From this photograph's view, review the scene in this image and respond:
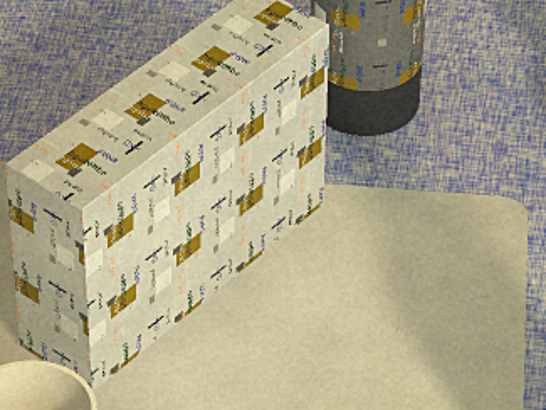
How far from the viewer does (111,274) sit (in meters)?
1.50

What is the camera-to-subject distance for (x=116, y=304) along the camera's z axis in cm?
152.0

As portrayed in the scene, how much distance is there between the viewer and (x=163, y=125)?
58.87 inches

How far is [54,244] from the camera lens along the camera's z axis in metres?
1.48

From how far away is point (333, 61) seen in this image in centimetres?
168.7

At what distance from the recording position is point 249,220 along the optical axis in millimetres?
1601

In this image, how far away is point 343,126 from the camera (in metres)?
1.72

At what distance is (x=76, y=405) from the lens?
1461 mm

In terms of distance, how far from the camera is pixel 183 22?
71.15 inches
